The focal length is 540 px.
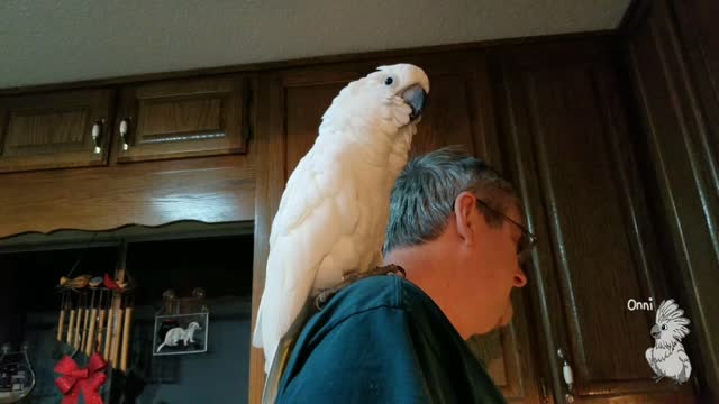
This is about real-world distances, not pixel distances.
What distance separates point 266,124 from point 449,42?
0.59 metres

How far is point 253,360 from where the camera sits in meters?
1.37

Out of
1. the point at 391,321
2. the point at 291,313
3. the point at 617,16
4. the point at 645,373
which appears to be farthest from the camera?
the point at 617,16

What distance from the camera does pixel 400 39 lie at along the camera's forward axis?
1561 mm

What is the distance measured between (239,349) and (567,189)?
106 cm

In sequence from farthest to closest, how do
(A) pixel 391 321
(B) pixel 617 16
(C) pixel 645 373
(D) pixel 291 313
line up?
(B) pixel 617 16, (C) pixel 645 373, (D) pixel 291 313, (A) pixel 391 321

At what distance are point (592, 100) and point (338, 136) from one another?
91cm

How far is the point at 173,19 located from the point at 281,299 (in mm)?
957

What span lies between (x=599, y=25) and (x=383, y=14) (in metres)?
0.63

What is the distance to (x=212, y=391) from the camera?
1.63m

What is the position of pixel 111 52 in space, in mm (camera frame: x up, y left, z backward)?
(436, 720, -1558)

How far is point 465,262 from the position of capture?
770 millimetres

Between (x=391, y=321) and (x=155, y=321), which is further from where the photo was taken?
(x=155, y=321)

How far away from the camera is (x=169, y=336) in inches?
64.8

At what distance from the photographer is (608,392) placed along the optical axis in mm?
1264

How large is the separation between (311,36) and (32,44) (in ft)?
2.57

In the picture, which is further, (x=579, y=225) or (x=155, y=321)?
(x=155, y=321)

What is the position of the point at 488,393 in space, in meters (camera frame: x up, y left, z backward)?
(-0.18, -0.12, -0.50)

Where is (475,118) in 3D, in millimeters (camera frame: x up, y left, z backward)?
(240, -333, -1535)

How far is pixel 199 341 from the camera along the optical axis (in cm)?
164

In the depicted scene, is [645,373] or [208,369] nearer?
[645,373]

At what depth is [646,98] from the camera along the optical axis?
4.69 ft

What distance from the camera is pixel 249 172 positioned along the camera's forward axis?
5.02 ft
